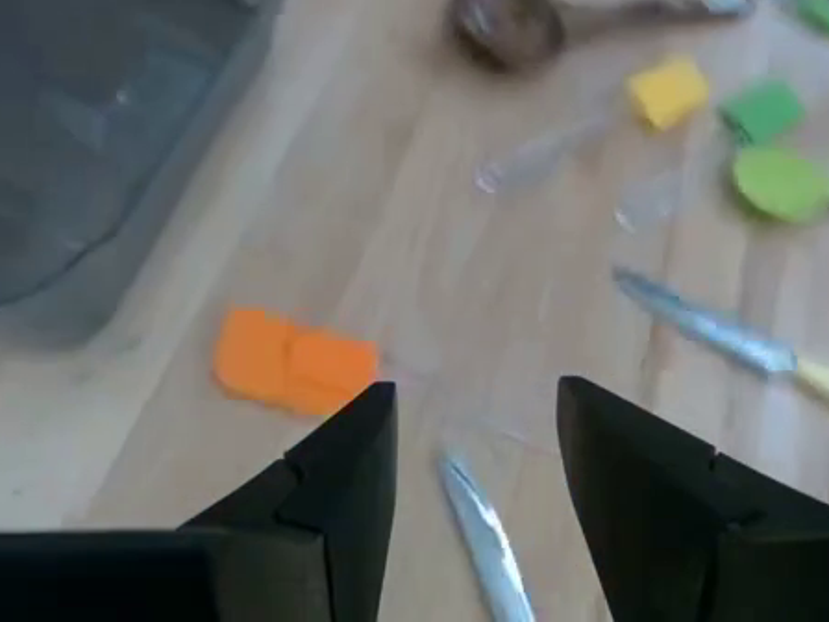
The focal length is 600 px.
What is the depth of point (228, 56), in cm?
25.3
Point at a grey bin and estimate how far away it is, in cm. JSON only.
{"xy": [26, 124], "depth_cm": 21.9}
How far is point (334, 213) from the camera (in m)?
0.248
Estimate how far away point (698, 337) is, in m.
0.288
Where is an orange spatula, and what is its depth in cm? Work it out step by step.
Pixel: (296, 361)
Opposite edges: (282, 408), (305, 326)
Size in pixels = sqrt((305 - 282)^2 + (408 - 326)^2) = 85 px
Actual size ≈ 3.1 cm
Depth = focal length * actual size / size in pixels = 600 * 3.1 / 85 = 21.9 cm
